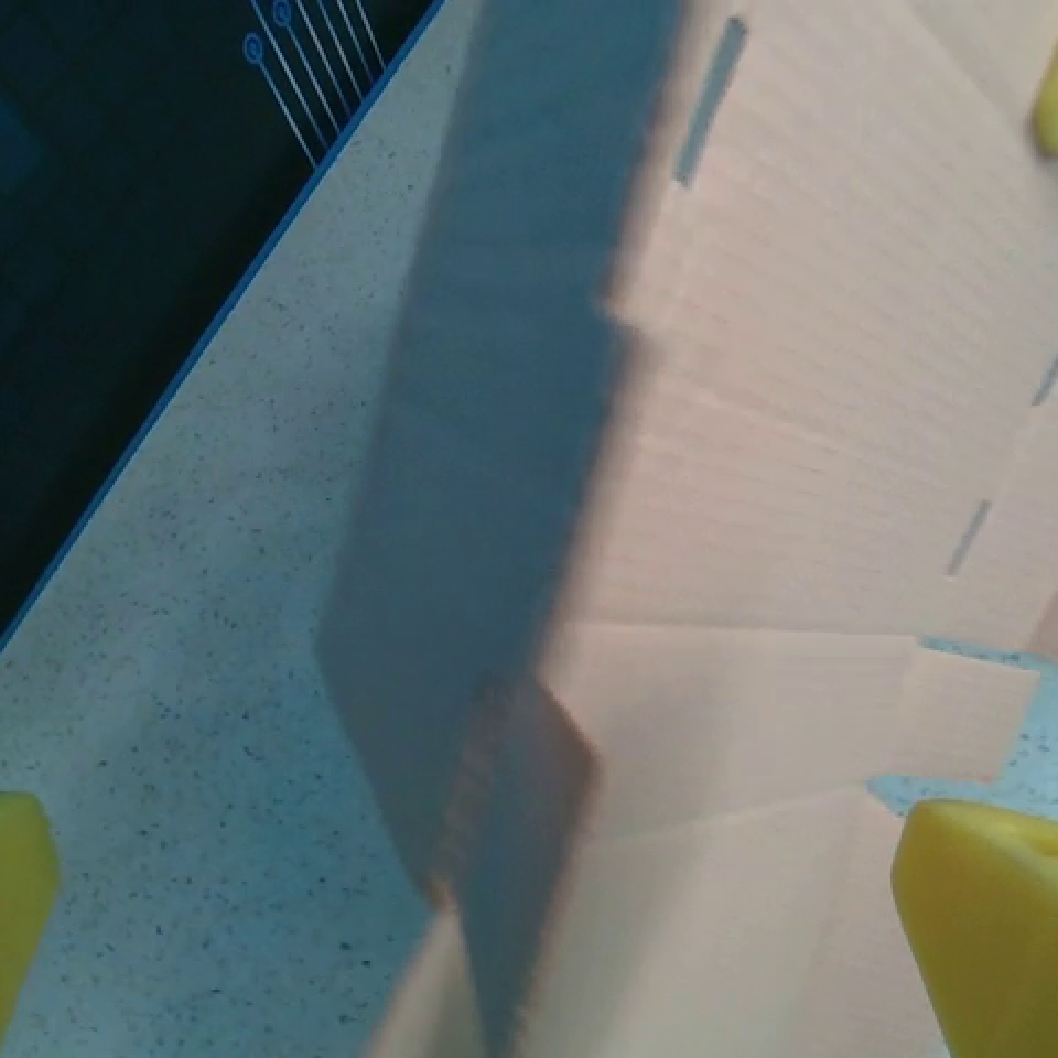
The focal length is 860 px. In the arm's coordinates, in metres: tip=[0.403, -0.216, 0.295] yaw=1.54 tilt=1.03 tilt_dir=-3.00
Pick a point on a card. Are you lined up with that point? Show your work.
Card: pixel (812, 441)
Going straight down, the gripper lands at: (670, 979)
Error right in the image ≈ 0.050 m
Error up in the image ≈ 0.069 m
Image right, in the arm's axes = (cos(yaw), sin(yaw)) = (cos(1.54), sin(1.54)) = (0.031, 1.000)
Image up, in the arm's axes = (-sin(yaw), cos(yaw)) = (-1.000, 0.031)
Move = error right · image right + error up · image up = 0.050 · (0.031, 1.000) + 0.069 · (-1.000, 0.031) = (-0.067, 0.052) m
New position = tip + move = (0.403, -0.216) + (-0.067, 0.052) = (0.336, -0.164) m
Distance to move = √((-0.067)² + 0.052²) = 0.085 m
Lined up (within 0.02 m)? 0.085 ≥ 0.02, so no
